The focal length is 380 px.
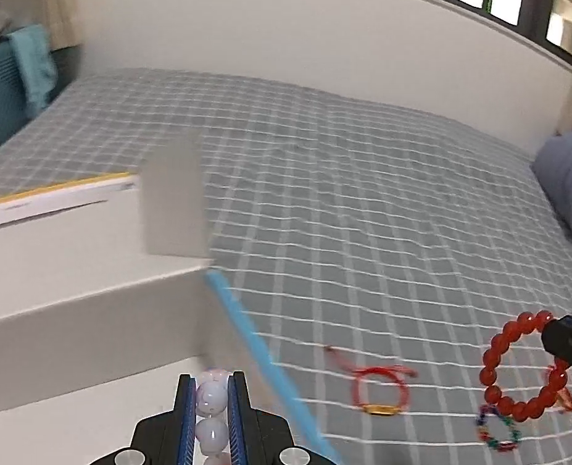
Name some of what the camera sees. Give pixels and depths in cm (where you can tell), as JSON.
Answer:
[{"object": "grey checked bed", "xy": [367, 214], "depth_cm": 68.9}, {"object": "multicoloured bead bracelet", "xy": [498, 436]}, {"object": "open white box", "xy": [15, 336], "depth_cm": 22.6}, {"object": "red cord bracelet", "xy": [379, 394]}, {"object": "pale pink bead bracelet", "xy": [212, 436]}]

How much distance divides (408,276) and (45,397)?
1.673 feet

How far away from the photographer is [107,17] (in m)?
0.961

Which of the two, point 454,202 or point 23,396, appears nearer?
point 23,396

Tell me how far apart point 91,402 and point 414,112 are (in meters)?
1.139

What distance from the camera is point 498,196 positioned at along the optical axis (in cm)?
91.5

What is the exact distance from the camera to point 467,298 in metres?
0.549

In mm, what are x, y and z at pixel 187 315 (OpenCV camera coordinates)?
(-86, 72, 320)

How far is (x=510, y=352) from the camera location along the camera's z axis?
1.524ft

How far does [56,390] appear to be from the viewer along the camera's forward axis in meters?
0.281

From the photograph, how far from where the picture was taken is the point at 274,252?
1.781 ft

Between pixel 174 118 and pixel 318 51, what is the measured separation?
1.610 ft

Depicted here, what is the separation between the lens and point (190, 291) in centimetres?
30.6

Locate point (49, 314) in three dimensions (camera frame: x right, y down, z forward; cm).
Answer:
(-17.4, 5.7, 23.6)

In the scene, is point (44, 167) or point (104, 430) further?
point (44, 167)

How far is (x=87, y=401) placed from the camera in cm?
29.2

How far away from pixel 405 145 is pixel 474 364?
659 millimetres

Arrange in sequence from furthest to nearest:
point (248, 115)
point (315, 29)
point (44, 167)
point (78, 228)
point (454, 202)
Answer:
1. point (315, 29)
2. point (248, 115)
3. point (454, 202)
4. point (44, 167)
5. point (78, 228)
